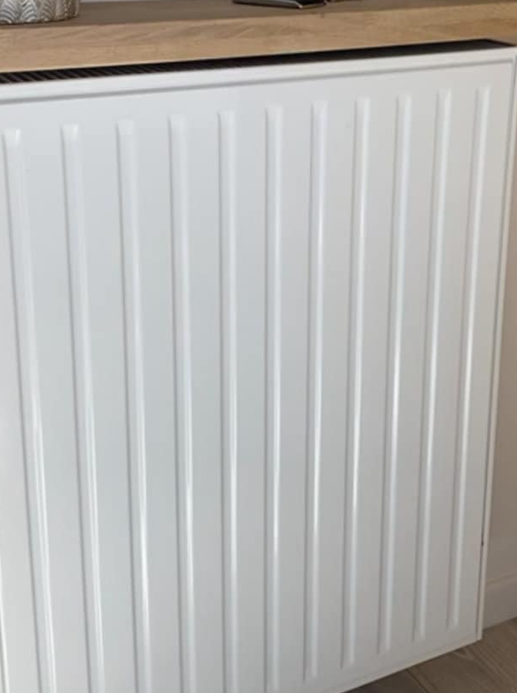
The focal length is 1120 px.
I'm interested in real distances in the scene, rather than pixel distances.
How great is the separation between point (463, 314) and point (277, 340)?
0.22 m

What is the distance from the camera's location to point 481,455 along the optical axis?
3.99 ft

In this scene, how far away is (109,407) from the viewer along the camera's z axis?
974 mm

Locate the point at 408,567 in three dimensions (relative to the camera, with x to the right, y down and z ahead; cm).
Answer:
(16, 23, 121)

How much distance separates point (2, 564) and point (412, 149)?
20.3 inches

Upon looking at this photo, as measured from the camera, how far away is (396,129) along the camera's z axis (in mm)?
1018

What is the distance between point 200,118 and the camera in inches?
36.1

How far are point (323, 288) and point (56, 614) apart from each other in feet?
1.22

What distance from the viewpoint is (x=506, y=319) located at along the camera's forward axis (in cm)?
135

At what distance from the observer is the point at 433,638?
4.16ft

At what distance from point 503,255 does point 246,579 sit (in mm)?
411

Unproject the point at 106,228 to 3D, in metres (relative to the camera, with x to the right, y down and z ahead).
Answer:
(-0.12, -0.10, 0.91)

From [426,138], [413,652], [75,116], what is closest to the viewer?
[75,116]

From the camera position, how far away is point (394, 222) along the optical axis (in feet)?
3.45

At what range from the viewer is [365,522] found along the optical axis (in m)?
1.16

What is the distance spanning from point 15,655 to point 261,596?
241 millimetres

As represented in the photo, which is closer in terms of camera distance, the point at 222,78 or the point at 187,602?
the point at 222,78

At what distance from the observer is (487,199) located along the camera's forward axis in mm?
1097

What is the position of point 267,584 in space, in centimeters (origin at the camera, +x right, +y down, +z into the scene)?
(1, 23, 112)

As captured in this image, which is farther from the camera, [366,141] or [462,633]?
[462,633]

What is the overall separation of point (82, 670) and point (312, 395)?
1.05 feet

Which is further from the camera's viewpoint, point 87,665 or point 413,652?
point 413,652

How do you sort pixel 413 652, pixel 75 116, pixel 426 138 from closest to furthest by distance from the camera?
pixel 75 116 → pixel 426 138 → pixel 413 652
